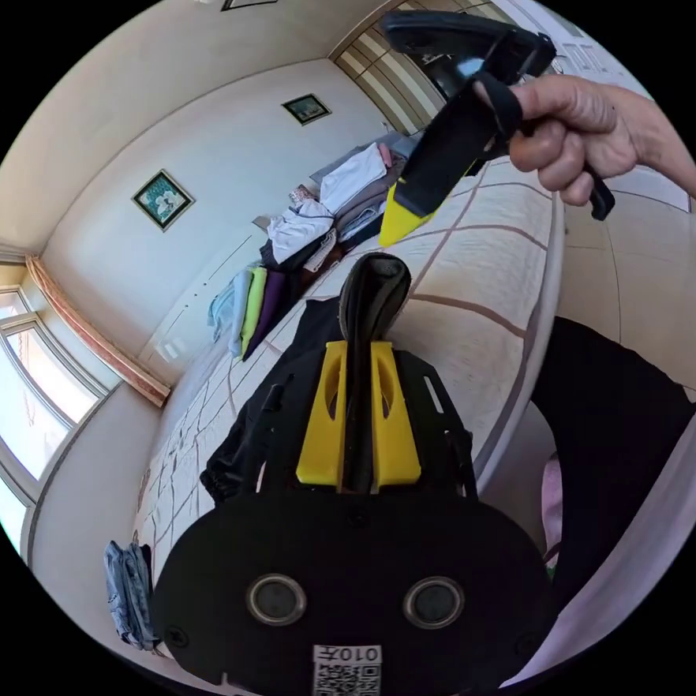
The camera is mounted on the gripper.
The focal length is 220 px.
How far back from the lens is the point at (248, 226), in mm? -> 2378
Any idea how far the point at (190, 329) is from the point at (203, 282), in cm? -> 58.1
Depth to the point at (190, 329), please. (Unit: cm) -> 226.2
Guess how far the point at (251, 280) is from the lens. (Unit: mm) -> 877
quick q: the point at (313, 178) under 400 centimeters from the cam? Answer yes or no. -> yes
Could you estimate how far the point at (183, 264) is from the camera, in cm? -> 208.7
